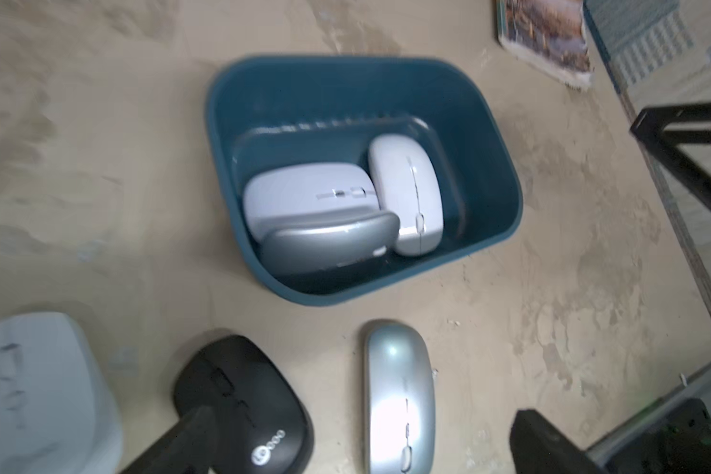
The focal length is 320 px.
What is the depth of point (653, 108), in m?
0.182
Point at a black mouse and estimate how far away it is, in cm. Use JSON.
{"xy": [231, 378], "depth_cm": 19.5}
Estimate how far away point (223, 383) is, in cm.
19.2
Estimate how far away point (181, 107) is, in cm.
24.6
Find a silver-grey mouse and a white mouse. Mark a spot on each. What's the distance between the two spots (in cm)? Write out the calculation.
Silver-grey mouse: pixel (399, 373), depth ≈ 24.0 cm
White mouse: pixel (402, 174), depth ≈ 27.6 cm
Difference across the image ≈ 14.7 cm
Depth difference = 27.6 − 24.0 = 3.6 cm
Total distance = √(difference across the image² + depth difference²) = √(14.7² + 3.6²) = 15.1 cm
